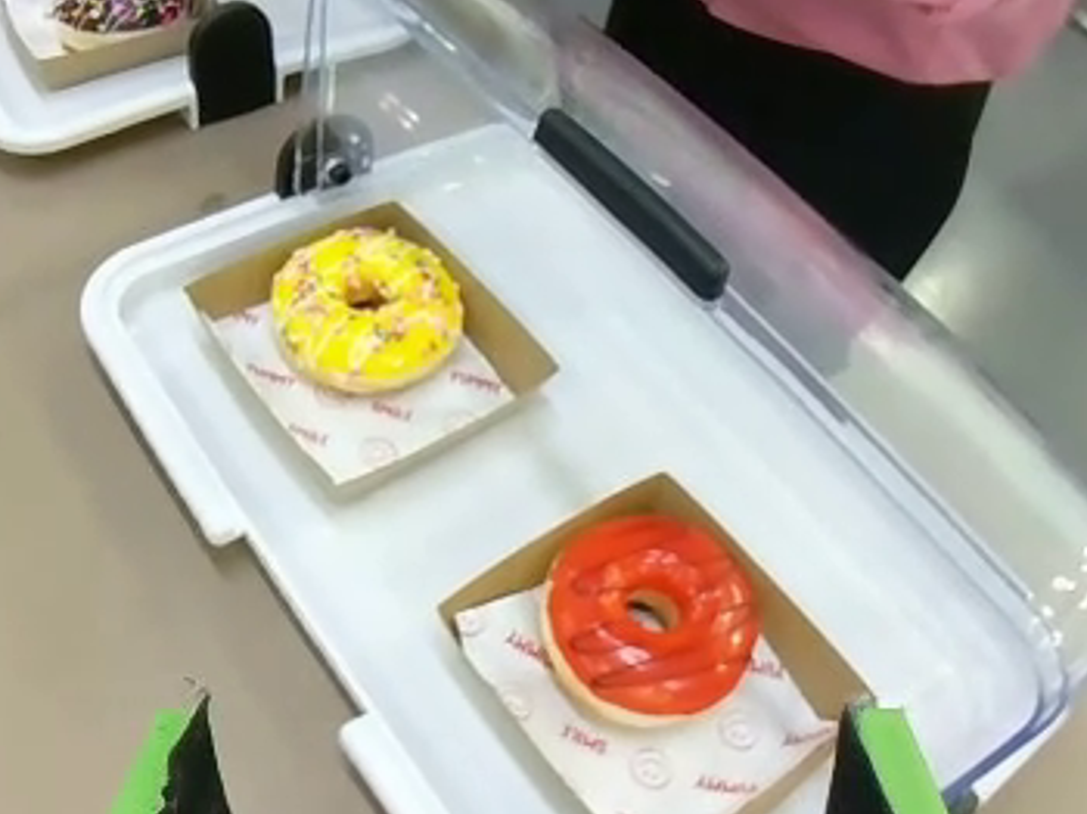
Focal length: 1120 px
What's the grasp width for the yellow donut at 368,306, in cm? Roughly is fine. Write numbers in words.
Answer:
Nine centimetres.
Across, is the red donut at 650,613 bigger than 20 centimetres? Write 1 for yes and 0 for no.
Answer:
0
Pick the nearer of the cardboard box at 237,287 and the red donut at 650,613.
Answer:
The red donut.
